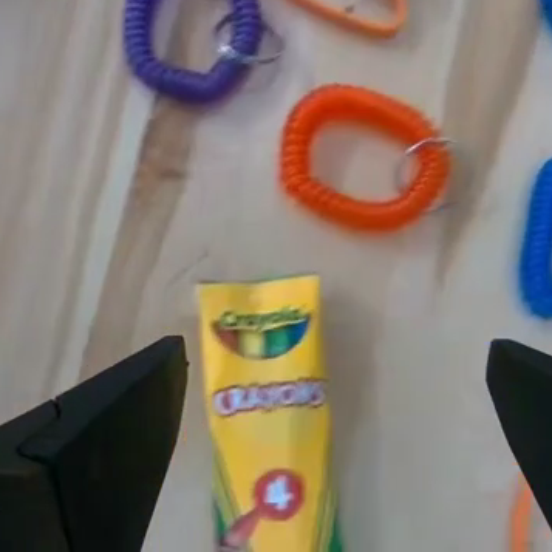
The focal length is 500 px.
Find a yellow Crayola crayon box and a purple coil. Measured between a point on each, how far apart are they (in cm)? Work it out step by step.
Yellow Crayola crayon box: at (260, 317), depth ≈ 14.3 cm
Purple coil: at (195, 87), depth ≈ 15.3 cm
Offset in the image plane ≈ 7.3 cm
Depth offset = 15.3 - 14.3 = 1.0 cm
Total distance = sqrt(offset in the image plane^2 + depth offset^2) = sqrt(7.3^2 + 1.0^2) = 7.4 cm
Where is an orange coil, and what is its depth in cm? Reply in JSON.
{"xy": [336, 104], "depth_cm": 16.0}
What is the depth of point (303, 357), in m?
0.143
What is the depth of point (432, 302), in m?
0.168
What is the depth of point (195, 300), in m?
0.157
